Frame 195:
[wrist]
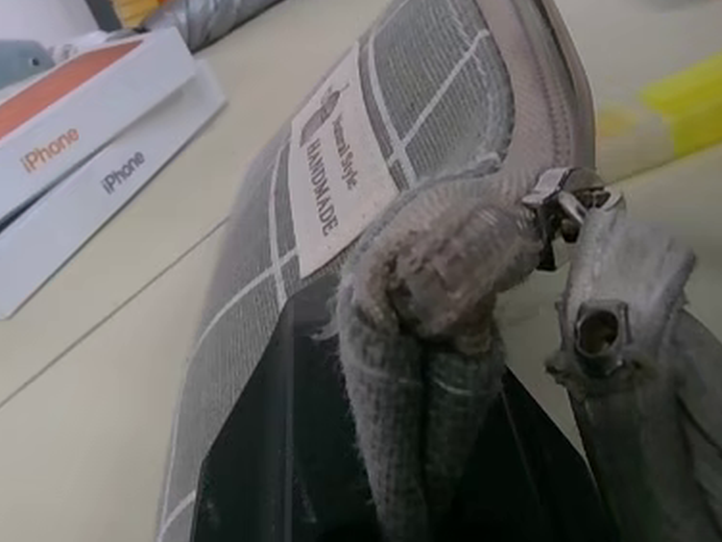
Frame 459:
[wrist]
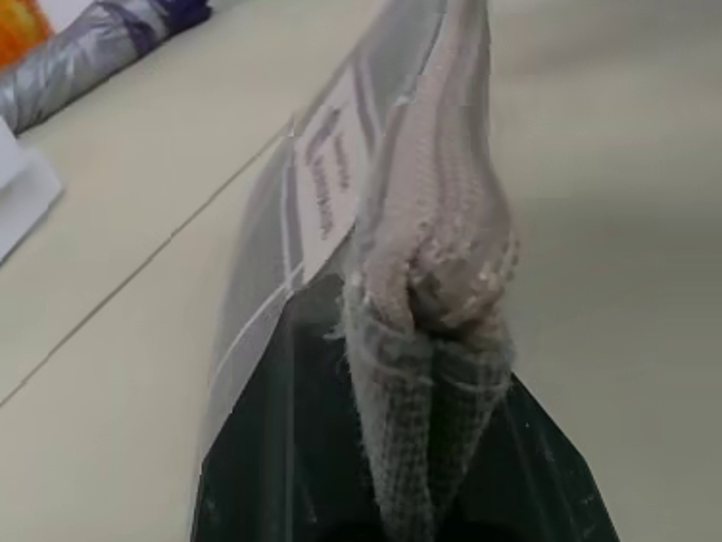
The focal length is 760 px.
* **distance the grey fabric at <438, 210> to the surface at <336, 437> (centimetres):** 2.1
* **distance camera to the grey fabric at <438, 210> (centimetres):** 6.6
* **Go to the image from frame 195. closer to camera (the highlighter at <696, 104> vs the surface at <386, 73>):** surface at <386, 73>
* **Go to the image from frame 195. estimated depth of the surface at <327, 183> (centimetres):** 13.9
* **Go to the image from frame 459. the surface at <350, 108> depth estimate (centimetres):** 15.0
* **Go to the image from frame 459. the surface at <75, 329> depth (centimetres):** 25.4
